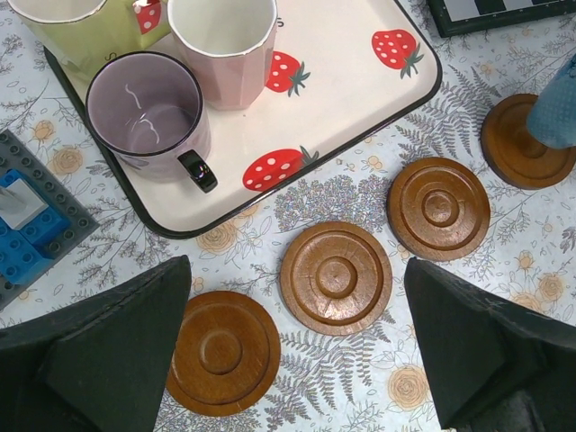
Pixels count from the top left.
* **the surface at (60, 323) distance from lens:** 8.2 cm
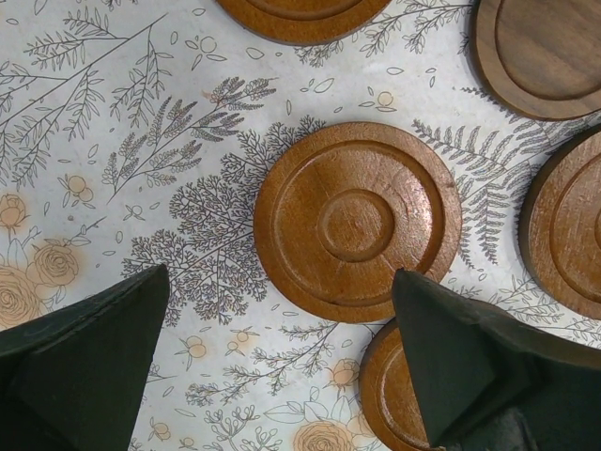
* **the surface at (146, 64) distance from lens:** 20.7 cm
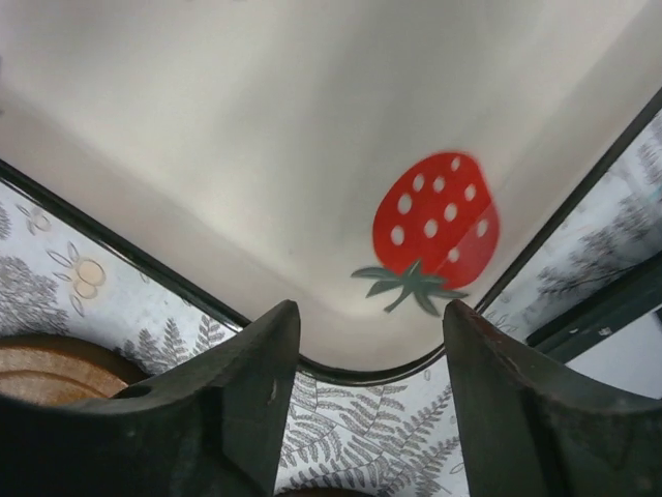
* **the surface at (251, 106) distance from lens:** 15.9 cm
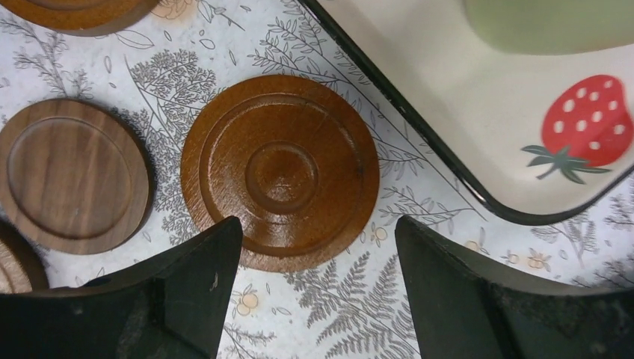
* **the surface at (285, 15) distance from lens:** 17.2 cm
